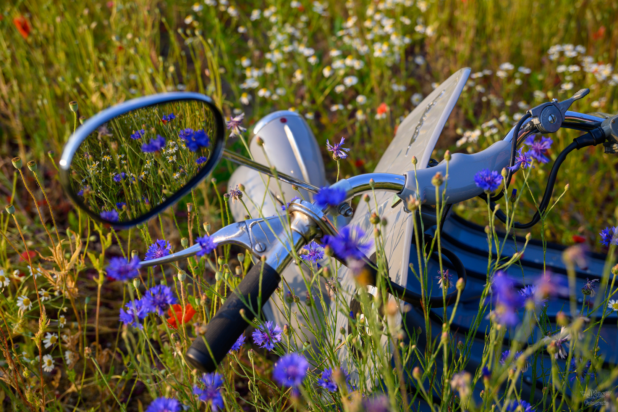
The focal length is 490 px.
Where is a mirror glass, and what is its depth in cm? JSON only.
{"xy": [143, 158], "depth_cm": 48.5}
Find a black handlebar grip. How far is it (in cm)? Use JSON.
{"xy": [231, 319], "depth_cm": 42.3}
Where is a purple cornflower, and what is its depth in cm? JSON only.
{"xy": [505, 300], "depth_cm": 33.9}
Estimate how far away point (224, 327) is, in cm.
41.9
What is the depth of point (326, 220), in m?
0.46
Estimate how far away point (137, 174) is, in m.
0.50
